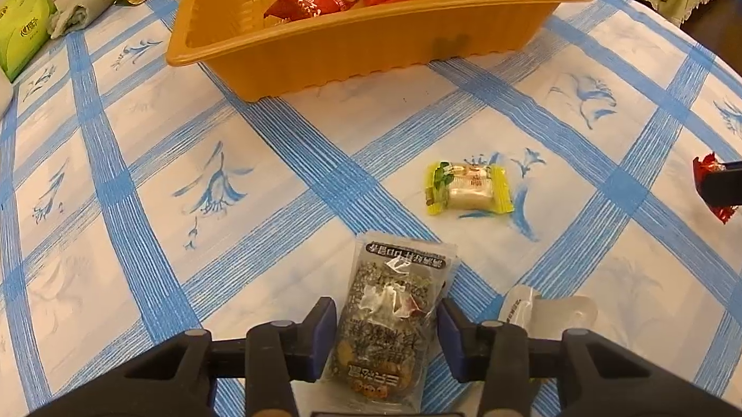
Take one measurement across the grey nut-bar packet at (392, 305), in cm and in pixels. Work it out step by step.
Physical size ~ 6.5 cm
Edges: (370, 400), (409, 238)
Size in pixels = sqrt((409 - 370)**2 + (400 - 238)**2) = 167 px
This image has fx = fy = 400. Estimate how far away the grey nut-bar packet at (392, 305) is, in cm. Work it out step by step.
Depth = focal length * physical size / size in pixels = 400 * 6.5 / 167 = 15.6 cm
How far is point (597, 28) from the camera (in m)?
0.29
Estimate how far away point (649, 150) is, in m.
0.22
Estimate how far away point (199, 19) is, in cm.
21.8
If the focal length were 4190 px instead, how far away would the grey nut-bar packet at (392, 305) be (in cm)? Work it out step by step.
Depth = focal length * physical size / size in pixels = 4190 * 6.5 / 167 = 163.1 cm
